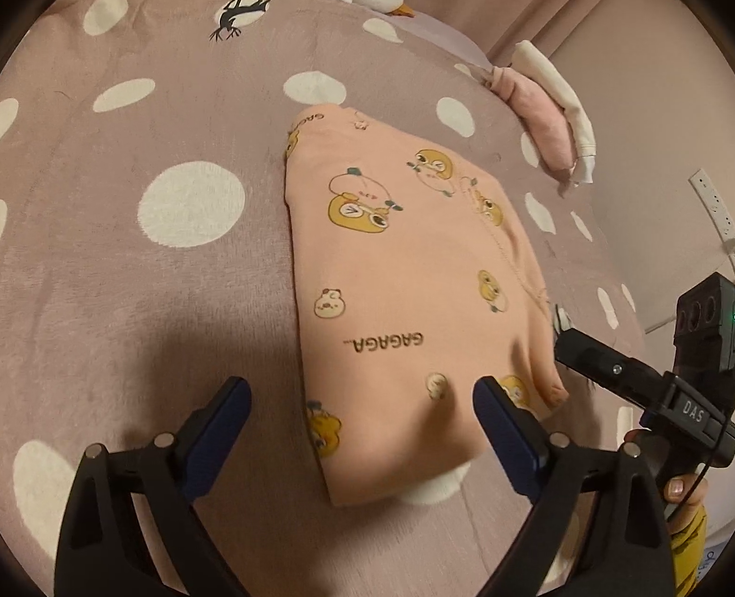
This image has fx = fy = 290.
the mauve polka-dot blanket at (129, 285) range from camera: 10.4 centimeters.
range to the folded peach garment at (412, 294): 13.7 centimeters.
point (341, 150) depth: 16.3 centimeters.
